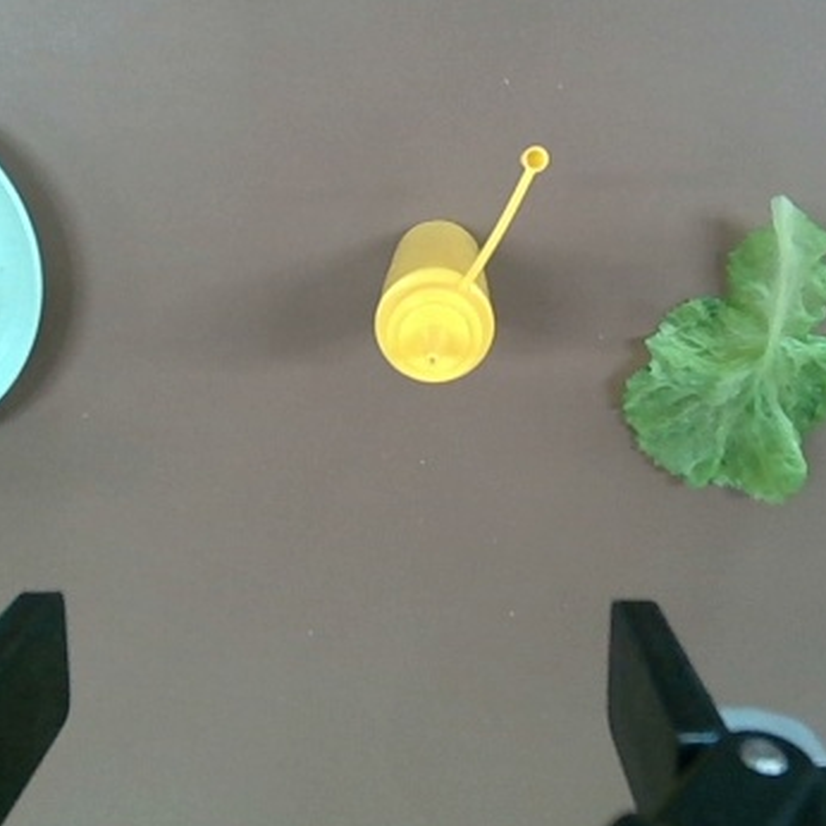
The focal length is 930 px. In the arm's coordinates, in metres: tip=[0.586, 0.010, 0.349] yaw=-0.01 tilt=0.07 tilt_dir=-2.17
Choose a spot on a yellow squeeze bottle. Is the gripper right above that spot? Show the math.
Yellow squeeze bottle: pixel (435, 325)
Spot straight below the gripper: (395, 344)
Offset right in the image ≈ 0.015 m
Offset up in the image ≈ 0.008 m
Image right, in the arm's axes = (cos(yaw), sin(yaw)) = (cos(-0.01), sin(-0.01)) = (1.000, -0.010)
Image up, in the arm's axes = (-sin(yaw), cos(yaw)) = (0.010, 1.000)
Move = offset right * image right + offset up * image up = 0.015 * (1.000, -0.010) + 0.008 * (0.010, 1.000) = (0.015, 0.008) m
Goal = tip + move = (0.586, 0.010) + (0.015, 0.008) = (0.601, 0.018) m
Distance to move = sqrt(0.015^2 + 0.008^2) = 0.017 m
Lined up (within 0.02 m)? 0.017 < 0.02, so yes
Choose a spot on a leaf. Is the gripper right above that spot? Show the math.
Leaf: pixel (726, 399)
Spot straight below the gripper: (395, 344)
Offset right in the image ≈ 0.173 m
Offset up in the image ≈ -0.064 m
Image right, in the arm's axes = (cos(yaw), sin(yaw)) = (cos(-0.01), sin(-0.01)) = (1.000, -0.010)
Image up, in the arm's axes = (-sin(yaw), cos(yaw)) = (0.010, 1.000)
Move = offset right * image right + offset up * image up = 0.173 * (1.000, -0.010) + (-0.064) * (0.010, 1.000) = (0.172, -0.066) m
Goal = tip + move = (0.586, 0.010) + (0.172, -0.066) = (0.758, -0.056) m
Distance to move = sqrt(0.172^2 + (-0.066)^2) = 0.184 m
Lined up (within 0.02 m)? 0.184 >= 0.02, so no
